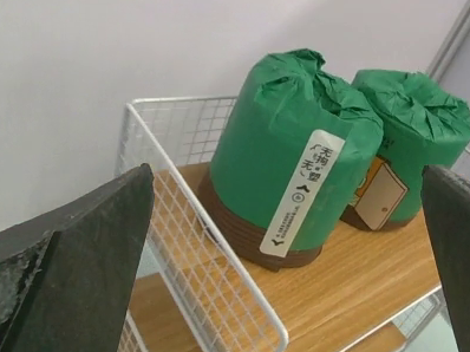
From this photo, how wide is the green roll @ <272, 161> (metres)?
I'd put it at 0.096 m.
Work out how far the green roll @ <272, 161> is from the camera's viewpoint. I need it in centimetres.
It's roughly 29.0 cm from the lens.
